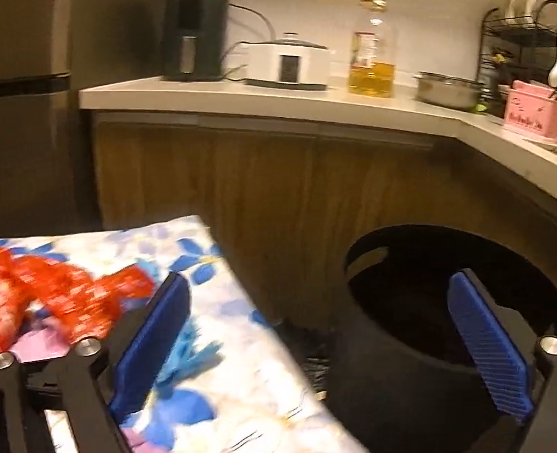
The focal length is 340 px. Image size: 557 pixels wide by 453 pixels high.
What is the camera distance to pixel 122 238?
45.6 cm

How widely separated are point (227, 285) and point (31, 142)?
2.286ft

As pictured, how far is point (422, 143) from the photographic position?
760mm

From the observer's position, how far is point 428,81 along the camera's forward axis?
3.303 feet

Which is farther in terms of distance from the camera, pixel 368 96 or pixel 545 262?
pixel 368 96

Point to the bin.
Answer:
(431,354)

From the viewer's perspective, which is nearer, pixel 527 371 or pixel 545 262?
pixel 527 371

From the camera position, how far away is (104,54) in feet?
2.624

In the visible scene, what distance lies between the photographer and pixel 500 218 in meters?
0.569

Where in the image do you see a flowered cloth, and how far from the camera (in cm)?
[233,426], 22.0 cm

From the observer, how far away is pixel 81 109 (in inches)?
29.78

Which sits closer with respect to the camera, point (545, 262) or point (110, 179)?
point (545, 262)

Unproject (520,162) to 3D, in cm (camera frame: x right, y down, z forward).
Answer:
(40.9, -9.9, 46.3)

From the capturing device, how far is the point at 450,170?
785 mm

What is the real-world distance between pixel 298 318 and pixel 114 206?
64.0 centimetres

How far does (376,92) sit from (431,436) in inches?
40.28

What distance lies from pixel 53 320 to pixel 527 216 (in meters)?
0.664

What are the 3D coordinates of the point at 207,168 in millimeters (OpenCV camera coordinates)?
(-177, -140, 823)

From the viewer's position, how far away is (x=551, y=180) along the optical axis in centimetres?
38.3
